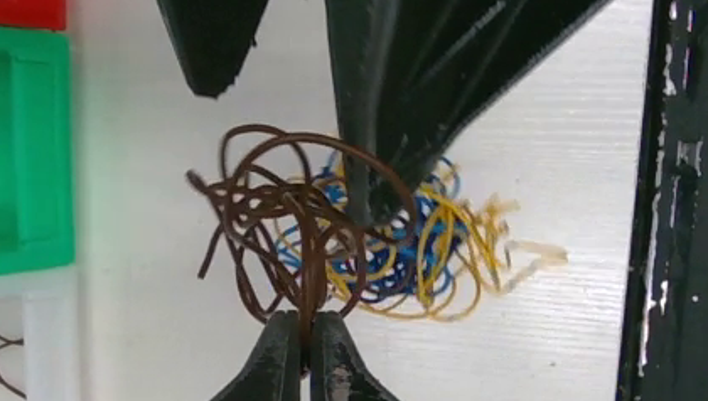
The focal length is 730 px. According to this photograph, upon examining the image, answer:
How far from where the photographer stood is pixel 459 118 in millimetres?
156

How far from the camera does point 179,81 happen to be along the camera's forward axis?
1.282ft

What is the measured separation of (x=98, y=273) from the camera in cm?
40.5

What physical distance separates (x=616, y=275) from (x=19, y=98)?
315 millimetres

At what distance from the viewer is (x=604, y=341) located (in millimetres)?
386

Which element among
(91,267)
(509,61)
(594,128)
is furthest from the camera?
(91,267)

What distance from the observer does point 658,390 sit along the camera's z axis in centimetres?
38.5

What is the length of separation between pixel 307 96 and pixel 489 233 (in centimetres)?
11.9

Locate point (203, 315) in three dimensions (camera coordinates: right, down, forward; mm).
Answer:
(-85, 65, 403)

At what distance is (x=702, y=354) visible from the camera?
38.0cm

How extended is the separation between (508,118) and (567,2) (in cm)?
24.2

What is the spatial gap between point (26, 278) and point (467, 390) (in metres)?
0.239

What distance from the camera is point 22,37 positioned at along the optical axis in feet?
1.146

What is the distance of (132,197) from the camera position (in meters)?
0.399

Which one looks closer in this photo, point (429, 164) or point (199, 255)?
point (429, 164)

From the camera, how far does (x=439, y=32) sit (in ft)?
0.442

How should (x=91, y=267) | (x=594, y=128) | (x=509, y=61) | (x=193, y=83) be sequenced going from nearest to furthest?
(x=509, y=61) < (x=193, y=83) < (x=594, y=128) < (x=91, y=267)

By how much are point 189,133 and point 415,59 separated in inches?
10.93

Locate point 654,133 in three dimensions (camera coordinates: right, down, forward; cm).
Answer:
(15.0, -3.3, 37.4)

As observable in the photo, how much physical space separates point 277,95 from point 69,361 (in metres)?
0.182

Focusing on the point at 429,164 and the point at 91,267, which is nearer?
the point at 429,164

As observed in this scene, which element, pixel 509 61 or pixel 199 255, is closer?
pixel 509 61

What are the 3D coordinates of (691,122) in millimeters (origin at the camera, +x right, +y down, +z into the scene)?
(167, -39, 371)
